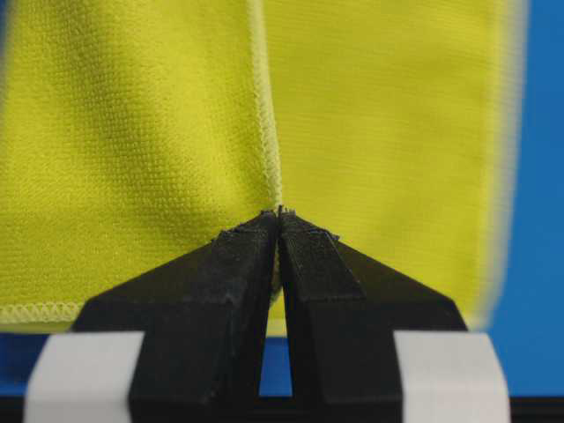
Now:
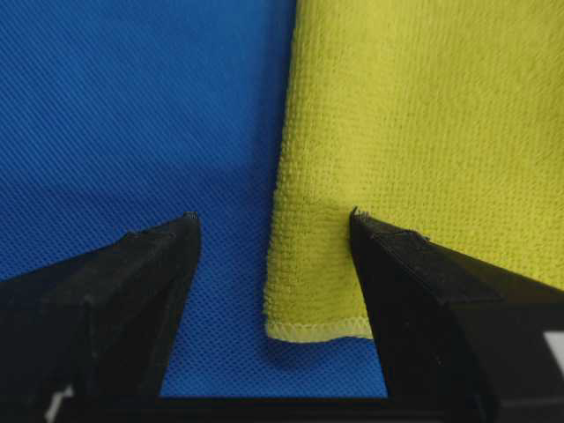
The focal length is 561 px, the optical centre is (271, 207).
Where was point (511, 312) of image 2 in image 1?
on the gripper
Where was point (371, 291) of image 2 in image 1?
on the gripper
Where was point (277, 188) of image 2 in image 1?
moved
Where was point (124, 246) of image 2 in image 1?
on the gripper
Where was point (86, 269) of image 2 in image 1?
on the gripper
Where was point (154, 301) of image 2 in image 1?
on the gripper
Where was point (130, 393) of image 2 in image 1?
on the gripper
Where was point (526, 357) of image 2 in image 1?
on the gripper
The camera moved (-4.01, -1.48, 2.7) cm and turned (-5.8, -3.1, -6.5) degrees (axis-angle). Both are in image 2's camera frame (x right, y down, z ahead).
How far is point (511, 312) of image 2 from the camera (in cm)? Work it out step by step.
Same point in image 1: it moves with the camera, so can't triangulate
Estimated depth ≈ 9.1 cm
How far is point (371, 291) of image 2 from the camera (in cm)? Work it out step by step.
Same point in image 1: it moves with the camera, so can't triangulate
Estimated depth ≈ 14.3 cm
